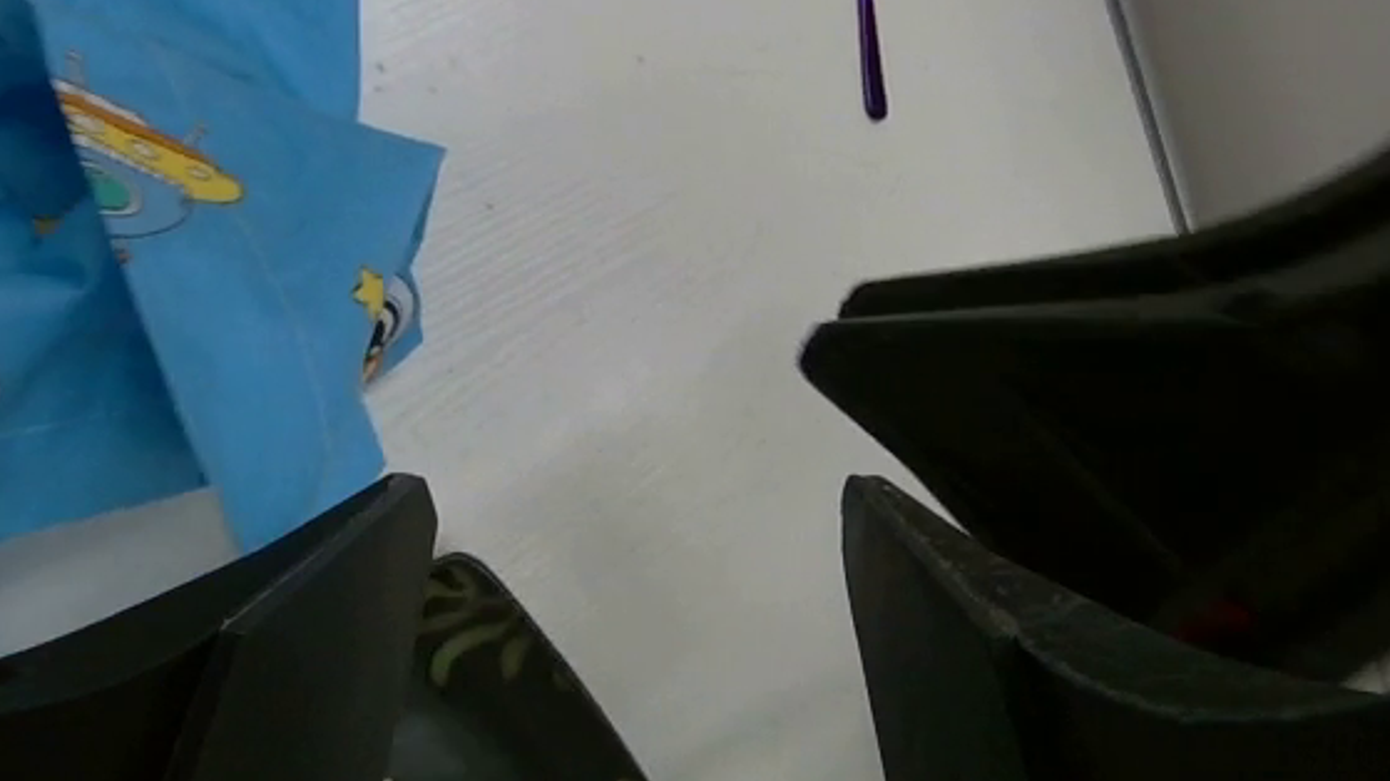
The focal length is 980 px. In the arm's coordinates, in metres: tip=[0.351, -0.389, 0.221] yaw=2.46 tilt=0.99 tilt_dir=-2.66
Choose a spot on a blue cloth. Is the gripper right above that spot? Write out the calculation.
Blue cloth: at (33, 312)
Spot straight below the gripper: (336, 432)
Gap right in the image ~ -0.082 m
Gap up in the image ~ 0.033 m
Image right, in the arm's axes = (cos(yaw), sin(yaw)) = (cos(2.46), sin(2.46)) = (-0.777, 0.630)
Image up, in the arm's axes = (-sin(yaw), cos(yaw)) = (-0.630, -0.777)
Move = gap right * image right + gap up * image up = -0.082 * (-0.777, 0.630) + 0.033 * (-0.630, -0.777) = (0.043, -0.077) m
Target = tip + move = (0.351, -0.389) + (0.043, -0.077) = (0.394, -0.466) m
Distance to move = sqrt(0.043**2 + (-0.077)**2) = 0.088 m
Lined up (within 0.02 m)? 0.088 >= 0.02, so no
